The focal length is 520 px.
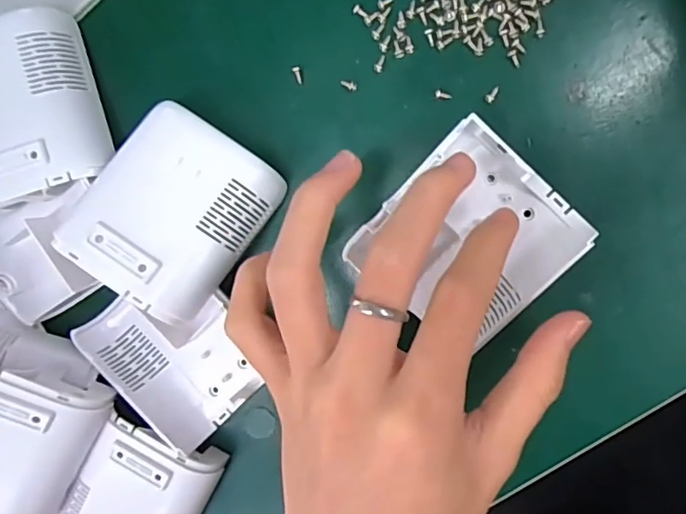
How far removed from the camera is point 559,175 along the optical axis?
213 mm

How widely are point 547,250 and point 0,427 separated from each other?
0.24m

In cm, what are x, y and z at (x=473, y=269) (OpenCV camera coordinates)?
(4.2, 0.4, 16.5)

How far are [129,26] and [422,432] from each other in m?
0.23

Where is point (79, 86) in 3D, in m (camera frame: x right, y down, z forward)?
(-0.116, -0.076, 0.249)

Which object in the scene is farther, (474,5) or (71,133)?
(71,133)

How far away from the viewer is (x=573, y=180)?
214 millimetres

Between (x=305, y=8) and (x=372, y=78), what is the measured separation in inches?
1.68

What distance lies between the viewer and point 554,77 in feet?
0.69

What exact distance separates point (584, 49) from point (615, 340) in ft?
0.41

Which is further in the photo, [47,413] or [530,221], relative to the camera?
[47,413]

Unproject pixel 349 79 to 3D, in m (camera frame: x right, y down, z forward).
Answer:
(0.004, -0.077, 0.229)

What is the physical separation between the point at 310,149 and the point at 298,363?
0.10 metres

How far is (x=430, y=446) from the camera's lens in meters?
0.14

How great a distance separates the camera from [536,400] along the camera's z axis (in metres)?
0.17

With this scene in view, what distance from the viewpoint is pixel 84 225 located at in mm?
225

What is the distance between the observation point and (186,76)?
243 millimetres

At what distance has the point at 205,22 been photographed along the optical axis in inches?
9.58

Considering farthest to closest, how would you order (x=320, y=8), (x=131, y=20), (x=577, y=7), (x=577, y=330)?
(x=131, y=20)
(x=320, y=8)
(x=577, y=7)
(x=577, y=330)

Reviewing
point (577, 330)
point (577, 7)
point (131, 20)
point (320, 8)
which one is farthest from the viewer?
point (131, 20)

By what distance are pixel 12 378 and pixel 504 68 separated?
246mm

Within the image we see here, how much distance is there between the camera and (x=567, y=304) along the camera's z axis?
0.727ft

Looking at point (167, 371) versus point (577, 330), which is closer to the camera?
point (577, 330)
